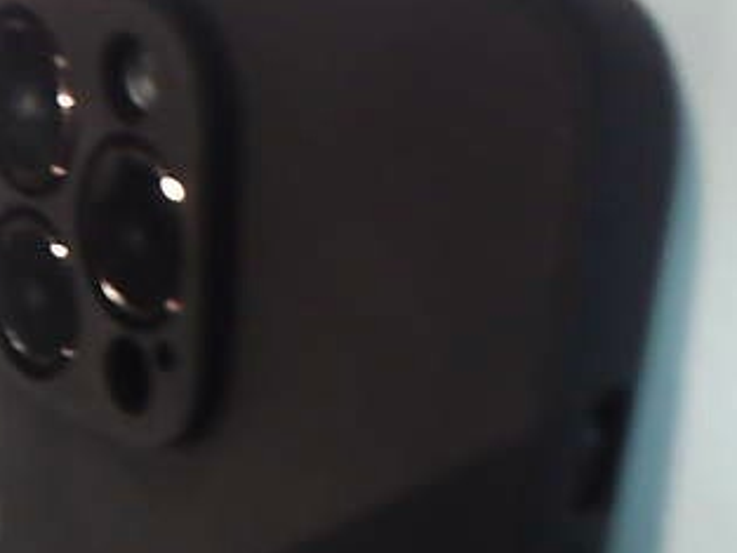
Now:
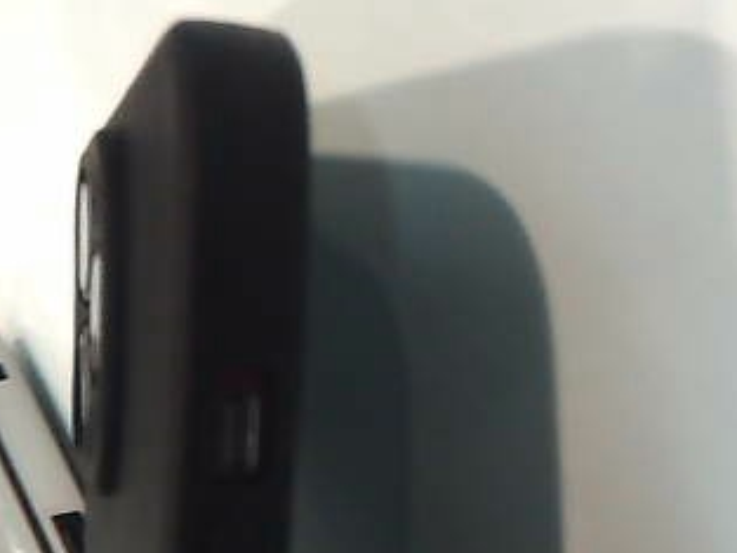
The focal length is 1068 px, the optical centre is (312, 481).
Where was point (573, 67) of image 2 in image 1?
out of view
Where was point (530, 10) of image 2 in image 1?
out of view
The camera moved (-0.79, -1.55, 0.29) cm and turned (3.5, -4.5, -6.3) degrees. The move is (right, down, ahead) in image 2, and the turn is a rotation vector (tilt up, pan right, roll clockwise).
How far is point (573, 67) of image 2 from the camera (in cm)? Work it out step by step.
Same point in image 1: out of view, so can't triangulate
Estimated depth: about 8.4 cm
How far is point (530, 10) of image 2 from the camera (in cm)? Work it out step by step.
Same point in image 1: out of view, so can't triangulate
Estimated depth: about 8.7 cm
